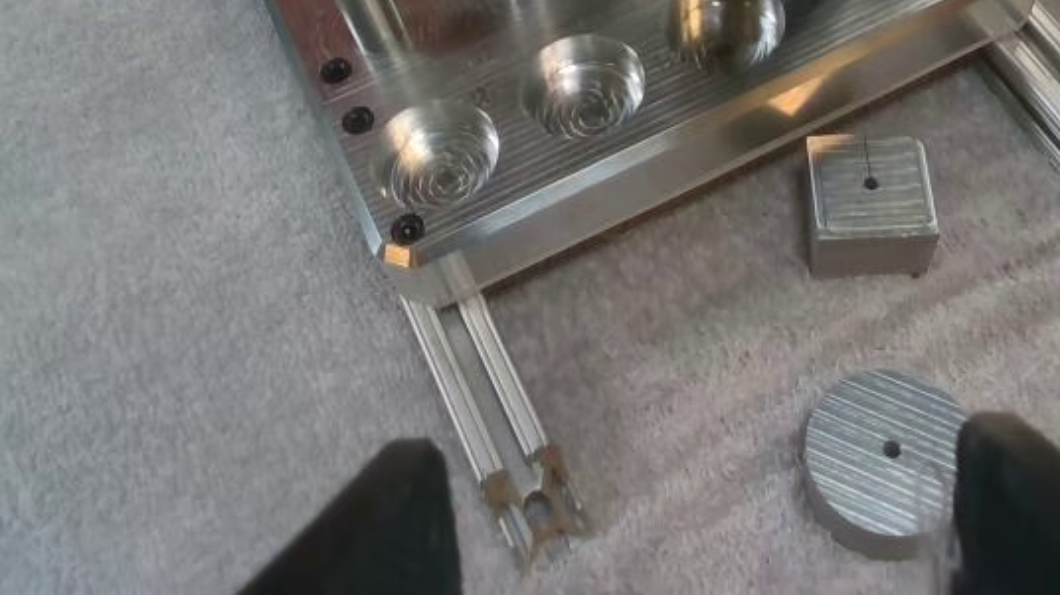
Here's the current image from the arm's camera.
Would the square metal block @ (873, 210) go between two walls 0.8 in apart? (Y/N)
N.

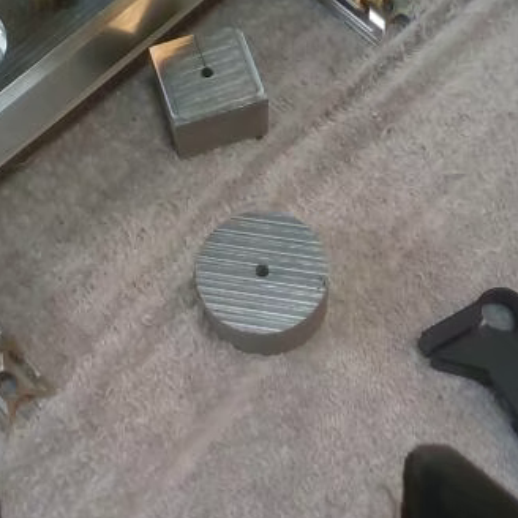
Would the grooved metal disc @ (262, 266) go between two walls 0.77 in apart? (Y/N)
N.

